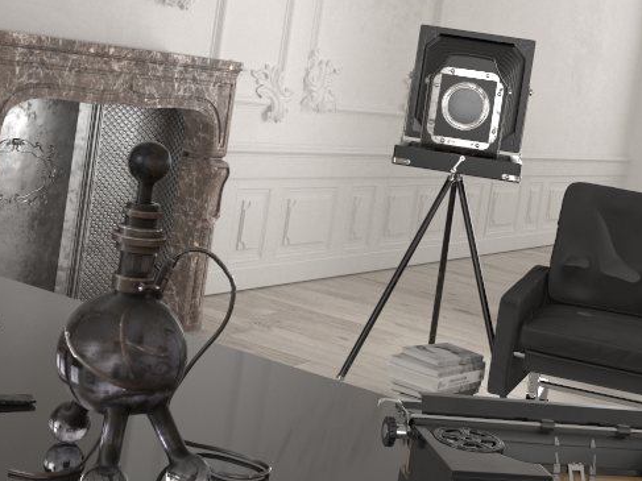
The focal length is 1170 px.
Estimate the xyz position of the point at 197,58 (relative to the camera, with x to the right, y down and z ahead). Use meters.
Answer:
(-0.53, -0.78, 4.99)

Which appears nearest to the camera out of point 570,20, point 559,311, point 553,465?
point 553,465

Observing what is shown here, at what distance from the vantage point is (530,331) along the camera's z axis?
401 cm

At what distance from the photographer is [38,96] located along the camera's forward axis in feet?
14.2

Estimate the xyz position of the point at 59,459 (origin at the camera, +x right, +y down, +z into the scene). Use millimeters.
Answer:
(-245, 204, 1134)

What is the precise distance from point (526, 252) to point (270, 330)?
4397 millimetres

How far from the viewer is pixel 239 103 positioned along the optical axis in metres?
6.07

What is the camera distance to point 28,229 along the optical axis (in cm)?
520

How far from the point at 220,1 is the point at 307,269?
6.04 feet

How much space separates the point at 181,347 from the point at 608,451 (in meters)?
0.41

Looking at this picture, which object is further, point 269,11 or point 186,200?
point 269,11

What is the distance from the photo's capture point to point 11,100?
4202 mm

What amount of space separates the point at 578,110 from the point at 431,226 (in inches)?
107

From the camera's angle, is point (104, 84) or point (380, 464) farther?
point (104, 84)

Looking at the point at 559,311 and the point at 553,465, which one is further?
the point at 559,311

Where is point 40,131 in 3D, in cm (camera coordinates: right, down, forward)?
(-122, -48, 513)

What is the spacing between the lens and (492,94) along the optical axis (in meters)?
4.55

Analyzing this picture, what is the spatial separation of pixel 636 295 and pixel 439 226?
149 inches

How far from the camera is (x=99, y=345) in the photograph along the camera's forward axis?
1.04m

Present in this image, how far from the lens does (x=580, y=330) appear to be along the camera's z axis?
158 inches

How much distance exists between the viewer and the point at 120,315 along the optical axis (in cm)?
105

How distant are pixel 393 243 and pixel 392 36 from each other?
4.63 feet

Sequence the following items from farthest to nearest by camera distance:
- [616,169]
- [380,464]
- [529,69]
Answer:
1. [616,169]
2. [529,69]
3. [380,464]
